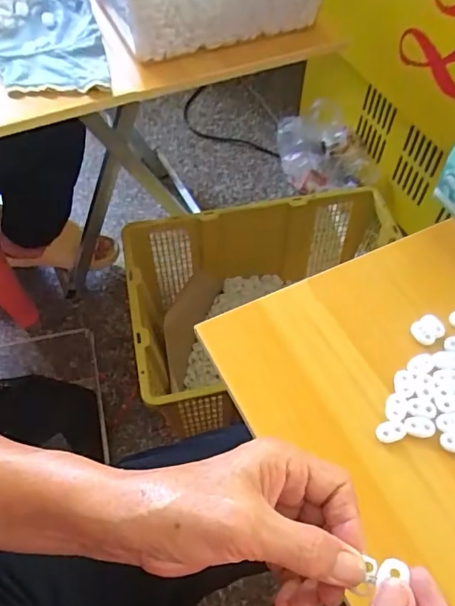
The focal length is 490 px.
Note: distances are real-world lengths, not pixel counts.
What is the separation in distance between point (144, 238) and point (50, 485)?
0.67 meters

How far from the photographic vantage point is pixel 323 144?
1.23 meters

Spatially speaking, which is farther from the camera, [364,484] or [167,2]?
[167,2]

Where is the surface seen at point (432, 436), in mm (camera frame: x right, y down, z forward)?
(157, 105, 365)

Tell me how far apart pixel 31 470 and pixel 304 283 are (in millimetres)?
276

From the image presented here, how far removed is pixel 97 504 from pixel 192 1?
0.56 meters

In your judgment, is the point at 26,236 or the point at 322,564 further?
the point at 26,236

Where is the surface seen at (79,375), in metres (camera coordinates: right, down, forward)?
(-0.291, 0.153, 0.967)

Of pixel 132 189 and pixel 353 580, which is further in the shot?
pixel 132 189

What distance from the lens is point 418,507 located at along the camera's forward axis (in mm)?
351

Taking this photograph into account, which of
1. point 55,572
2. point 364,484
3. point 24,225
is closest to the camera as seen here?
point 364,484

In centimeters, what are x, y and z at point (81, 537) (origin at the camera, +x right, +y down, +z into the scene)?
(-7.8, 12.6, 24.9)

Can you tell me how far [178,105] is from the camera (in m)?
1.48

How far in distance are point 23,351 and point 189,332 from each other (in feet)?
1.17

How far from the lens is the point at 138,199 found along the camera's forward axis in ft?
4.02

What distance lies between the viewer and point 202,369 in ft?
3.08

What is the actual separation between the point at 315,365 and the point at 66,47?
1.635 ft

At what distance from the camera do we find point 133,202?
4.018ft

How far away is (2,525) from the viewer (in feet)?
0.87

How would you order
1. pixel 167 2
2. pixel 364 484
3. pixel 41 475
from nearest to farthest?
pixel 41 475 → pixel 364 484 → pixel 167 2

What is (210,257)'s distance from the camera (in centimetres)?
94.4

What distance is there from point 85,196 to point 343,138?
0.64 meters

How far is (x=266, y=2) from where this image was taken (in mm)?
626
